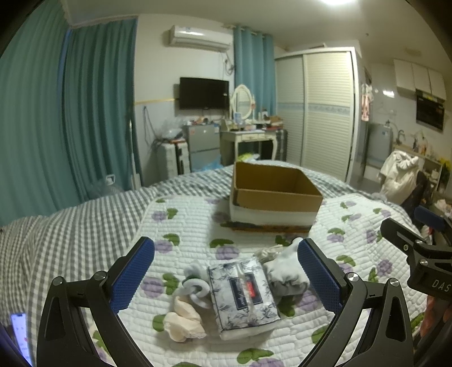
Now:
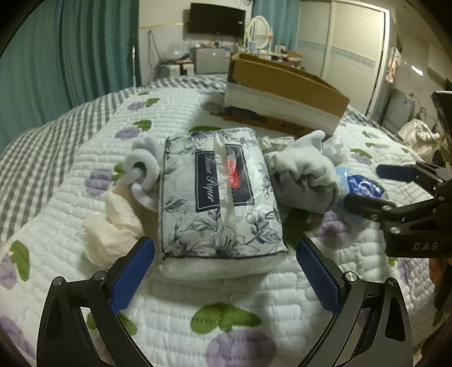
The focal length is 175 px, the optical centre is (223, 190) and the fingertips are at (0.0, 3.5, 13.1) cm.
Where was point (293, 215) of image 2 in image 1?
[283, 299]
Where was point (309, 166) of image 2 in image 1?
[289, 276]
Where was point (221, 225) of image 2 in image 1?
[249, 314]
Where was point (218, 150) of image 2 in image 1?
[240, 276]
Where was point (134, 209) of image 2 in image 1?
[195, 308]
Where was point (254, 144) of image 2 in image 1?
[259, 269]
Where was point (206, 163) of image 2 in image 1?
[236, 285]
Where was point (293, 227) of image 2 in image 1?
[284, 305]
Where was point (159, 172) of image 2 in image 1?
[209, 290]
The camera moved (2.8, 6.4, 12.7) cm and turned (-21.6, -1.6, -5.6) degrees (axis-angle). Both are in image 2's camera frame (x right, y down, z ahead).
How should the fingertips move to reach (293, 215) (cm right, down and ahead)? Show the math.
Same point in image 1: (283, 299)
Lens distortion: too large to triangulate
Estimated depth ≈ 15.3 cm
Right of the camera ≈ 6.5 cm
Down from the camera ≈ 2.4 cm
From the fingertips = (right, down, depth) - fingertips = (6.5, 2.4, 15.3) - (0.0, 3.5, 13.1) = (6.5, -1.1, 2.2) cm
Between the fingers? no
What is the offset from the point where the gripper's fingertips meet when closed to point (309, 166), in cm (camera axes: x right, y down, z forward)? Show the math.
Same point in image 1: (289, 276)
Lens distortion: too large to triangulate
Estimated depth ≈ 12.1 cm
Right of the camera ≈ 6.6 cm
Down from the camera ≈ -1.8 cm
From the fingertips = (right, down, depth) - fingertips = (6.6, -1.8, 12.1) - (0.0, 3.5, 13.1) = (6.6, -5.3, -1.0) cm
Between the fingers? no
